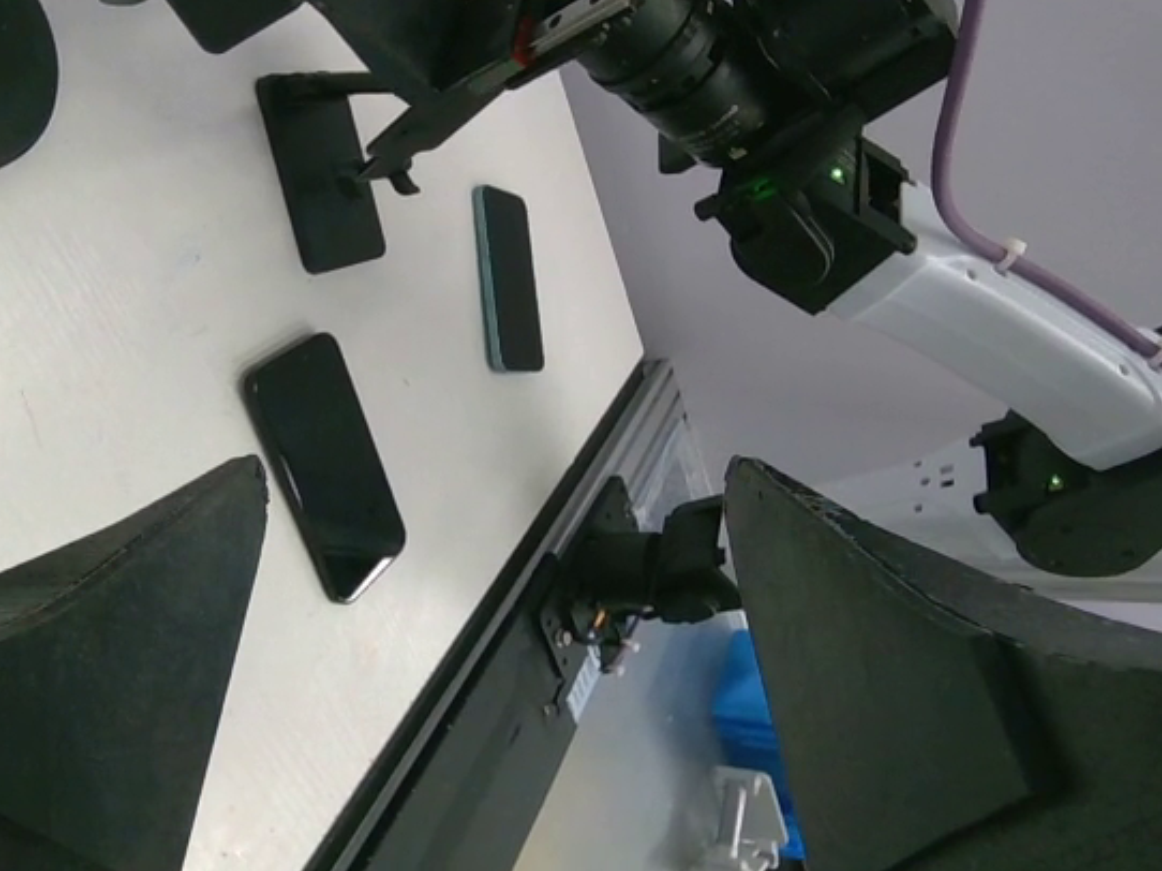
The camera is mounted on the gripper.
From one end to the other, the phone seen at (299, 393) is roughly 145 mm.
